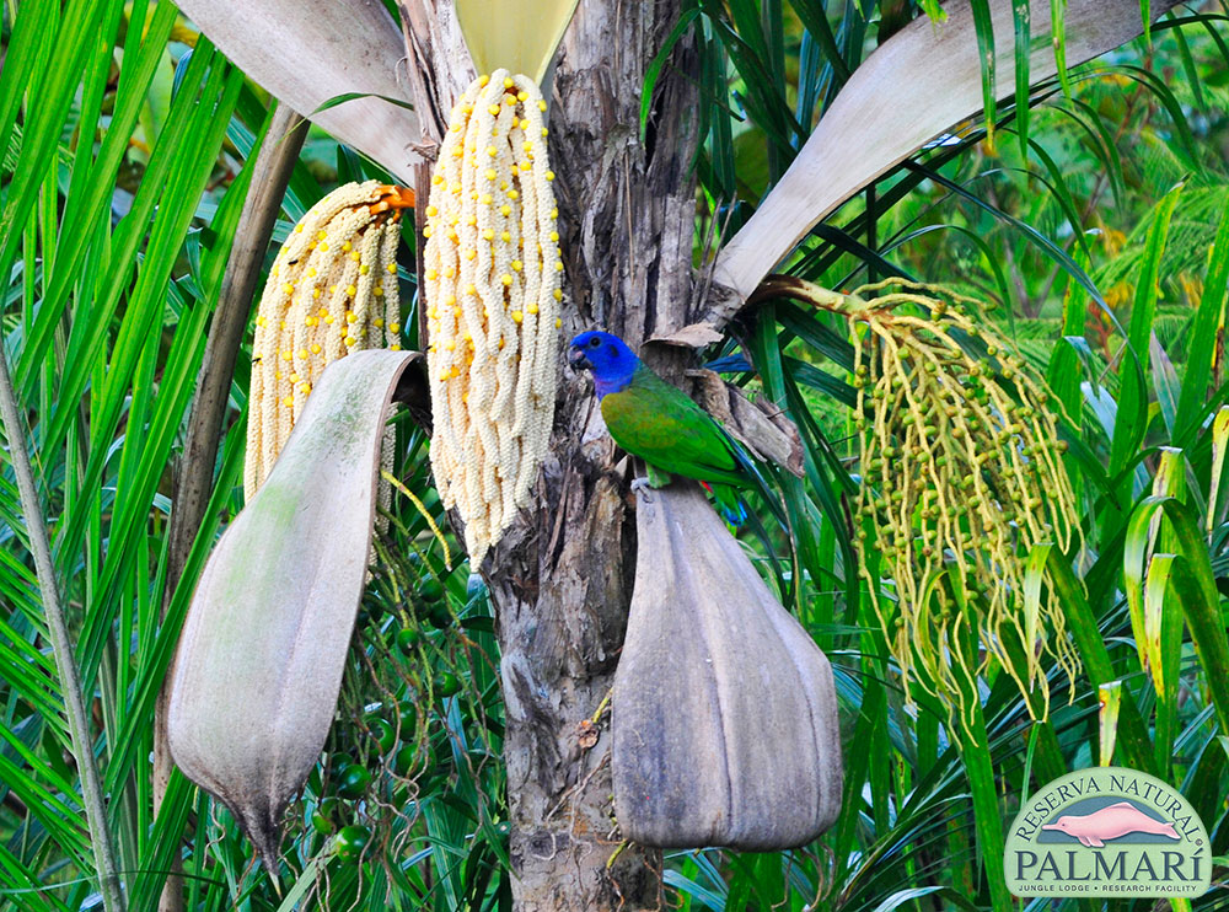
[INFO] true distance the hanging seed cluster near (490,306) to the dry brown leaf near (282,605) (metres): 0.32
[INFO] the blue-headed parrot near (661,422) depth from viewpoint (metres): 1.54
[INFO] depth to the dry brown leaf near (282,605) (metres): 1.46
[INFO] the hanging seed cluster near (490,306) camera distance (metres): 1.51
